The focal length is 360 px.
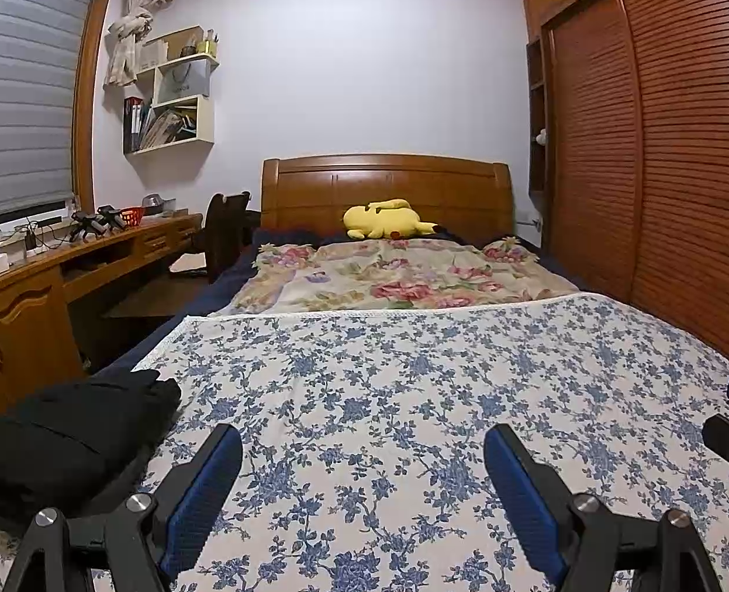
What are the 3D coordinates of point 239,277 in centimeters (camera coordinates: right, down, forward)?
(-47.7, -8.0, 133.2)

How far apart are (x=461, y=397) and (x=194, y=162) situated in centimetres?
205.9

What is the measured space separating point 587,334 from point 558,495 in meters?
0.846

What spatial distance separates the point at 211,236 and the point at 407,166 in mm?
1130

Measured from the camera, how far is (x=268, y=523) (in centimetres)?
31.1

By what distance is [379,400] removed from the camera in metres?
0.557

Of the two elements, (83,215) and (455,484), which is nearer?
(455,484)

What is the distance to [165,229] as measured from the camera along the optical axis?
162.5cm

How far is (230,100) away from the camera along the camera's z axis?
71.68 inches

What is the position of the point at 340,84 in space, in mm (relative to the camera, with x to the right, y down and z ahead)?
(-133, -1233, 1831)

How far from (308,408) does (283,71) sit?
2006 mm

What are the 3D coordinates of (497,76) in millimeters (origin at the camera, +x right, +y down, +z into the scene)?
(807, -1382, 1821)

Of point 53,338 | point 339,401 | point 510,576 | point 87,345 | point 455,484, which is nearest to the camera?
point 510,576

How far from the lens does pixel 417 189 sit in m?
1.904

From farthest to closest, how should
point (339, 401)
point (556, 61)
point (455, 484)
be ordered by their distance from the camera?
point (556, 61) → point (339, 401) → point (455, 484)

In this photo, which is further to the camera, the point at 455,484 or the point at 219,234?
the point at 219,234

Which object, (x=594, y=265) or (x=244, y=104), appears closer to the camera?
(x=594, y=265)

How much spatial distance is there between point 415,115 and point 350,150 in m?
0.430

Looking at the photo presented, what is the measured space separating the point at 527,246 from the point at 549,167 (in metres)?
0.438

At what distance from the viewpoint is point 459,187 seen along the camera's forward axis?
1918mm

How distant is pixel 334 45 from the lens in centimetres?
175.8

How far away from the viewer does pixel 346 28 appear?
172.6 centimetres

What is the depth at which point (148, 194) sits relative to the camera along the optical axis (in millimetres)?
1947
